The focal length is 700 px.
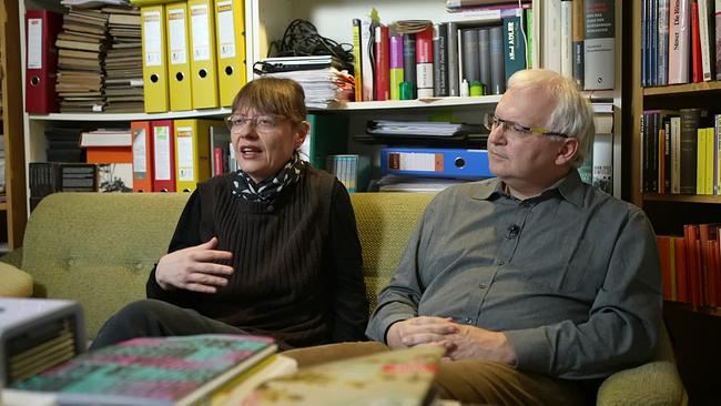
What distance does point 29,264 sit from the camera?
7.36ft

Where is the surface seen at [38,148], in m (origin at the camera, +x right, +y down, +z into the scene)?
(-1.26, -0.21, 2.75)

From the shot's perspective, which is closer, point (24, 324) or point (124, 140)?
point (24, 324)

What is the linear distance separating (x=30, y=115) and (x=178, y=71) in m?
0.65

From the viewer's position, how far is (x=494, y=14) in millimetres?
2191

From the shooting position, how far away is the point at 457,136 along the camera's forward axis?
2225 millimetres

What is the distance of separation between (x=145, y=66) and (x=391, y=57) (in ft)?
3.02

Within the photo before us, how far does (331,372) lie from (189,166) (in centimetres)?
187

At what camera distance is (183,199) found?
217cm

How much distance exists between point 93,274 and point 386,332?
3.49 ft

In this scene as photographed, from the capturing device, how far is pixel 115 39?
8.78 feet

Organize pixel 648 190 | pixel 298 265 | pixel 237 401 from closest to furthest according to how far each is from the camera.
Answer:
pixel 237 401
pixel 298 265
pixel 648 190

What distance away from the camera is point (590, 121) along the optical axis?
1.67 metres

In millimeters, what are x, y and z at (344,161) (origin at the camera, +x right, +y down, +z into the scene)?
(-55, -141, 2381)

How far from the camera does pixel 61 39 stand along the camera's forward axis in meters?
2.68

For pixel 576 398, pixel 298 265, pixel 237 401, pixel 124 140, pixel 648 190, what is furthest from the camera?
pixel 124 140

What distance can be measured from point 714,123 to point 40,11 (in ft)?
7.74

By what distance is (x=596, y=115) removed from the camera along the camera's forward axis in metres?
2.04

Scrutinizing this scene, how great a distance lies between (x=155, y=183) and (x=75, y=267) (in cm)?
50

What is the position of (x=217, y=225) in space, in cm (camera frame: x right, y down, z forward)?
(-37, 6, 183)

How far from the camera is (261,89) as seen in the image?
1820 millimetres

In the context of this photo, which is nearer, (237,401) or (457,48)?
(237,401)

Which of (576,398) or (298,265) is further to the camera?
(298,265)
